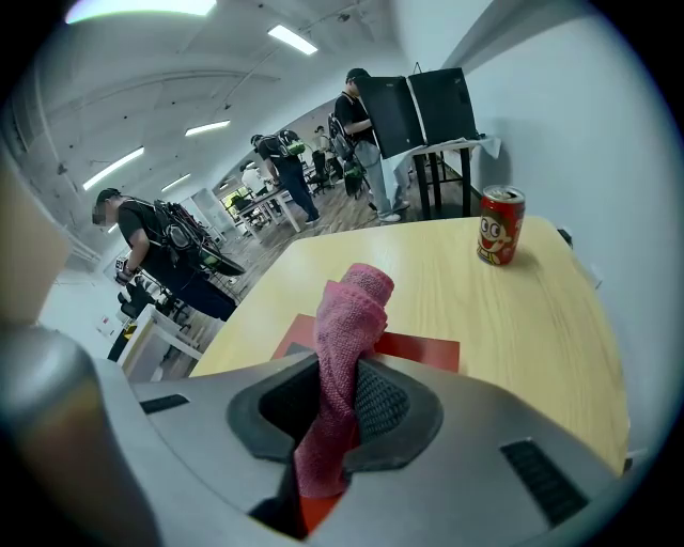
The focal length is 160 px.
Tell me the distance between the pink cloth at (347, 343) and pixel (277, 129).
5.53 m
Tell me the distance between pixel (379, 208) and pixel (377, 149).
0.65 m
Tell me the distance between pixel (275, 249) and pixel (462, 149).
2.77 m
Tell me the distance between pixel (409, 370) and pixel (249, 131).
5.89 m
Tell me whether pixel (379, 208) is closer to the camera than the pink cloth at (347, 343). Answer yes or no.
no
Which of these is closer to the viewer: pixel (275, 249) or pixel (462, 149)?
pixel (462, 149)
